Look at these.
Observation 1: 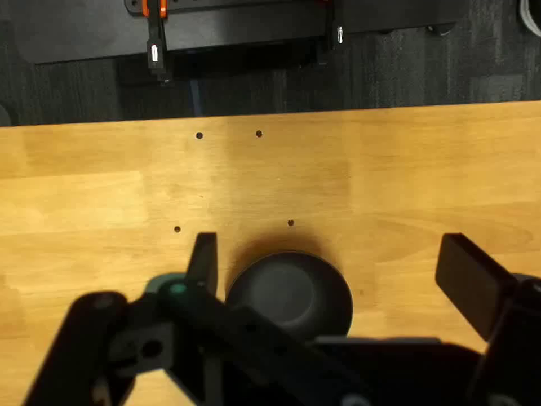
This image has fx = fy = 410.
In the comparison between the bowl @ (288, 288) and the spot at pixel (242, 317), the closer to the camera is the spot at pixel (242, 317).
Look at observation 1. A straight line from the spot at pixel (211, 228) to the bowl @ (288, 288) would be 0.138 metres long.
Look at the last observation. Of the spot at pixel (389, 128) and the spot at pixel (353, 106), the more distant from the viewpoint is the spot at pixel (353, 106).
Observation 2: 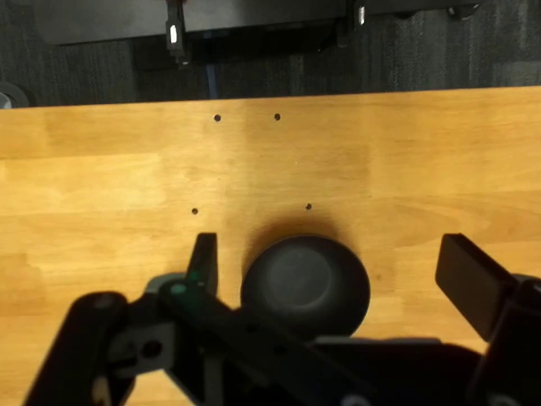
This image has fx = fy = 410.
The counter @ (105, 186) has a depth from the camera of 0.560 metres.
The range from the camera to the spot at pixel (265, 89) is 1.375 metres.
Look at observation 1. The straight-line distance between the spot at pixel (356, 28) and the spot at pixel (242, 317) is 0.553 metres.
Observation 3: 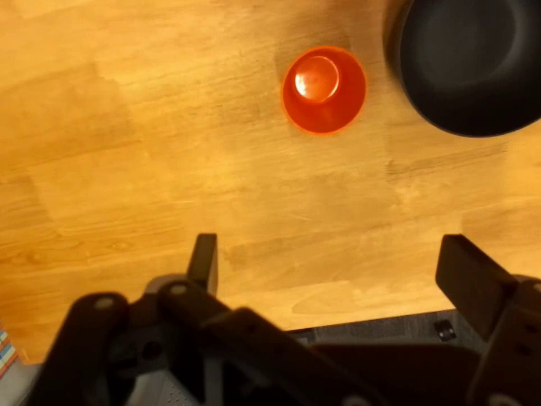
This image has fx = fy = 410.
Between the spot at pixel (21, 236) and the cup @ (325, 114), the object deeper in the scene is the spot at pixel (21, 236).
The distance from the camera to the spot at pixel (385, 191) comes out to 0.496 metres.
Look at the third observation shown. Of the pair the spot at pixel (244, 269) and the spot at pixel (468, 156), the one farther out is the spot at pixel (244, 269).
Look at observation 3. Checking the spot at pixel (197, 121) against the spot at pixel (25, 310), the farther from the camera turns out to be the spot at pixel (25, 310).
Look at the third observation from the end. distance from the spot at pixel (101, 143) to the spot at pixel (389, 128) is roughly 0.390 metres
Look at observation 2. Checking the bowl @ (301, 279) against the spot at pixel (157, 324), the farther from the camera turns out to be the bowl @ (301, 279).
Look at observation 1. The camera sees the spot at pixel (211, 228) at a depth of 0.575 metres.
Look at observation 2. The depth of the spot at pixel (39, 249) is 0.573 metres.
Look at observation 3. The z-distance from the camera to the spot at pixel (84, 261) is 0.555 metres.
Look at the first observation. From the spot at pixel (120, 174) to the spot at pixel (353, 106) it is 1.034 metres.
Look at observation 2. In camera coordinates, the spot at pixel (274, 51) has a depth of 1.350 metres.
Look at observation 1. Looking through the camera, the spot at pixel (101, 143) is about 0.543 metres away.
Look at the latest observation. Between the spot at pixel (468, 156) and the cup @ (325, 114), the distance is 0.178 metres.
